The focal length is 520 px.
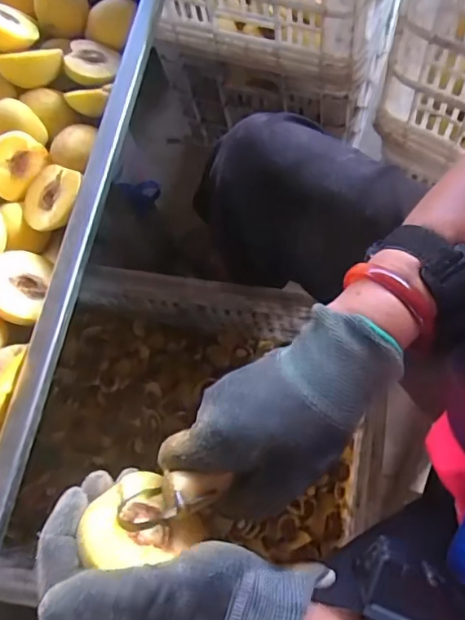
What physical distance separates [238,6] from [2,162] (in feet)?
1.263

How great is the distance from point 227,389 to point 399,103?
479mm

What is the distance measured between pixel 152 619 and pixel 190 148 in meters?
0.914

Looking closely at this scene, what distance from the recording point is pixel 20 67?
0.561 m

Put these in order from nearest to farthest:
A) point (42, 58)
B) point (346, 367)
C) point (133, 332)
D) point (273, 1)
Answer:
point (346, 367), point (42, 58), point (273, 1), point (133, 332)

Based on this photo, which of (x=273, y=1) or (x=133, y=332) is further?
(x=133, y=332)

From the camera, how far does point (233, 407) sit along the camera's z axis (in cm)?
28.3

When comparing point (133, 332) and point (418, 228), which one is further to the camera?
point (133, 332)

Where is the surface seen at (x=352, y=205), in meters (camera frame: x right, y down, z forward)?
(0.107, -0.094, 0.435)

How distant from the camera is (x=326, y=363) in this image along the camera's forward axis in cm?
28.1

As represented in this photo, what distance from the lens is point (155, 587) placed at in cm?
24.6

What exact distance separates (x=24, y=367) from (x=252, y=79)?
1.814ft

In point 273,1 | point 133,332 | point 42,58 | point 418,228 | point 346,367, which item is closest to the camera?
point 346,367

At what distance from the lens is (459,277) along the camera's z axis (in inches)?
11.29

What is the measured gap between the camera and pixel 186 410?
759mm

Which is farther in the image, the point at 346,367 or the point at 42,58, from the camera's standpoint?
the point at 42,58

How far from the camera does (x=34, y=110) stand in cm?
55.3

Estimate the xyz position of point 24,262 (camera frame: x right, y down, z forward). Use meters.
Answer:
(-0.187, -0.051, 0.509)

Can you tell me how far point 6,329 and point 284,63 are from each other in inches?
20.44

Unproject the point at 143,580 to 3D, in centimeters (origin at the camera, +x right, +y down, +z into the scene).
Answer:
(-3.5, 11.3, 24.6)

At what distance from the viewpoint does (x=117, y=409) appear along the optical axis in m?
0.790

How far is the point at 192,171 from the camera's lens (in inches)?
41.23

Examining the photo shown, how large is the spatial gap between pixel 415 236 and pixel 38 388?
0.329 meters
